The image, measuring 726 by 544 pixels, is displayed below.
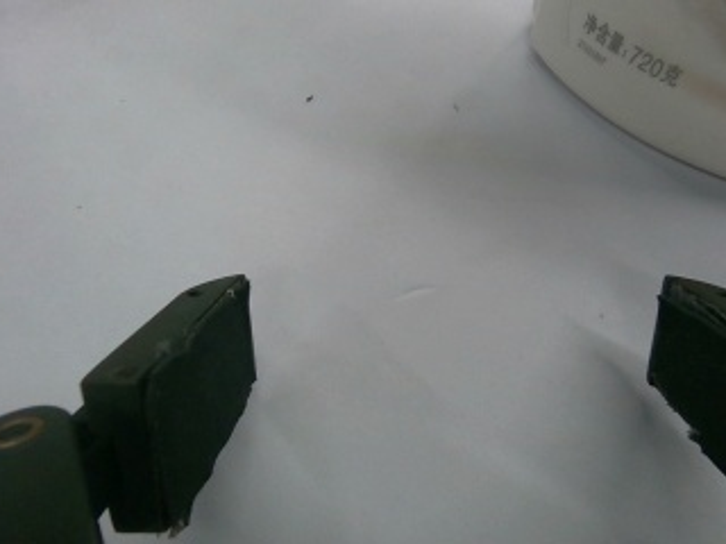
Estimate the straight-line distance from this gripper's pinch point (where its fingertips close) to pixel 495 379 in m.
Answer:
0.021

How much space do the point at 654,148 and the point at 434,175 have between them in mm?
63

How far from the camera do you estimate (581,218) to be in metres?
0.123

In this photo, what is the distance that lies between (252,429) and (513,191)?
87 mm

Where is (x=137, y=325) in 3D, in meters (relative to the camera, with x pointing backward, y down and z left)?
(-0.120, 0.012, 0.052)

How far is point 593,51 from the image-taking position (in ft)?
0.411

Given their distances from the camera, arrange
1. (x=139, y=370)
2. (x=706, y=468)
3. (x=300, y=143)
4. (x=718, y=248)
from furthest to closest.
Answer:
1. (x=300, y=143)
2. (x=718, y=248)
3. (x=706, y=468)
4. (x=139, y=370)

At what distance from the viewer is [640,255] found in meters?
0.117

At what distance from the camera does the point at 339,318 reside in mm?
116

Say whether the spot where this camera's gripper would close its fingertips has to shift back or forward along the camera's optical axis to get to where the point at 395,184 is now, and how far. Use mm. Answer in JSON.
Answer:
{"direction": "forward", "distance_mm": 22}

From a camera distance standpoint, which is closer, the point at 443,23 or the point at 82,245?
the point at 82,245

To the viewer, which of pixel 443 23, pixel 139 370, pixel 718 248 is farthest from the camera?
pixel 443 23

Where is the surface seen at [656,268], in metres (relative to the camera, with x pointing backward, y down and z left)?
(-0.114, -0.001, -0.072)

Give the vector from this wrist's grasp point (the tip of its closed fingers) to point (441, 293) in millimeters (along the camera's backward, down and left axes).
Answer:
(-6, -1, 0)

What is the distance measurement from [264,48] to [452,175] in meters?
0.079

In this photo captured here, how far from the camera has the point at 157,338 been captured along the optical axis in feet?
0.233

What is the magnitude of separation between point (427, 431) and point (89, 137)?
127mm

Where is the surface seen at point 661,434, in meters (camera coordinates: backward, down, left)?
(-0.097, 0.034, -0.062)

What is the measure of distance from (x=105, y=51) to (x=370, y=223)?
0.112 meters

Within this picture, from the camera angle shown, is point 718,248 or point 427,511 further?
point 718,248

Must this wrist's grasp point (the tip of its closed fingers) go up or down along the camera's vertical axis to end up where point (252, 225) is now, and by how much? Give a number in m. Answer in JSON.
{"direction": "up", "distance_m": 0.018}

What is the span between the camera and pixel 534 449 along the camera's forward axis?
98 millimetres

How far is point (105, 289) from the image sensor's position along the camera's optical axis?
0.125m

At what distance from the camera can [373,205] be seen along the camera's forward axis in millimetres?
131

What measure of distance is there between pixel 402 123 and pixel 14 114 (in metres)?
0.117

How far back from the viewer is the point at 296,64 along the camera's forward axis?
0.159 meters

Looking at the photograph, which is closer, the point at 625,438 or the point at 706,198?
the point at 625,438
